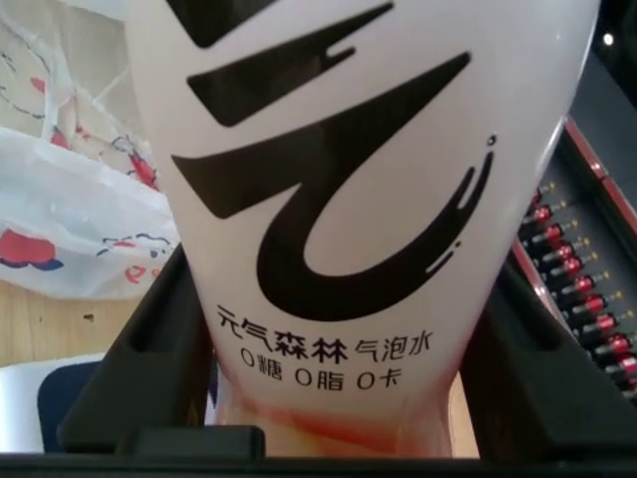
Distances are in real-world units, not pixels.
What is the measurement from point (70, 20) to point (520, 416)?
0.414m

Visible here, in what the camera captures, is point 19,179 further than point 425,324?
Yes

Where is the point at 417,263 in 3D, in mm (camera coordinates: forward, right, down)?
(66, 15, 4)

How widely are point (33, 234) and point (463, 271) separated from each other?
0.211m

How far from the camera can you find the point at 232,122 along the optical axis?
5.4 centimetres

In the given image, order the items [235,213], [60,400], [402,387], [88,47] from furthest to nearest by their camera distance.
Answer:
1. [88,47]
2. [60,400]
3. [402,387]
4. [235,213]

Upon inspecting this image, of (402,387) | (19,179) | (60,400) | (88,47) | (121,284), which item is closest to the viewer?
(402,387)

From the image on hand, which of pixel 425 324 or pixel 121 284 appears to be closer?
pixel 425 324

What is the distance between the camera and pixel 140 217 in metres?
0.235

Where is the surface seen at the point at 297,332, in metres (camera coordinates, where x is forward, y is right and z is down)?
(0.073, -0.004, 0.016)

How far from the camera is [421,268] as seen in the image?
67 millimetres

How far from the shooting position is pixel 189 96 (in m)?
0.054

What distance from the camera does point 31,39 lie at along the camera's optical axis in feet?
1.034

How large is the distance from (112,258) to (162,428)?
19.2cm

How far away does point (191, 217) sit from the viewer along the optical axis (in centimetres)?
6.8

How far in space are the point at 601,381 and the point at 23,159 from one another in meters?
0.227

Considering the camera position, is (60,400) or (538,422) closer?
(538,422)

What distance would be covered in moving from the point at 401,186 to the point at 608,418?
0.165ft

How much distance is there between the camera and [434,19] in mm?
47

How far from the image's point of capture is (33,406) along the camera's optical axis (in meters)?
0.143

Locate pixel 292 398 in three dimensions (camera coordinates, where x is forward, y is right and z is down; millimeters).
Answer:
(85, -5, 31)

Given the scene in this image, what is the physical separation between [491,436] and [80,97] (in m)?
0.366

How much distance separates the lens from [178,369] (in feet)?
0.248
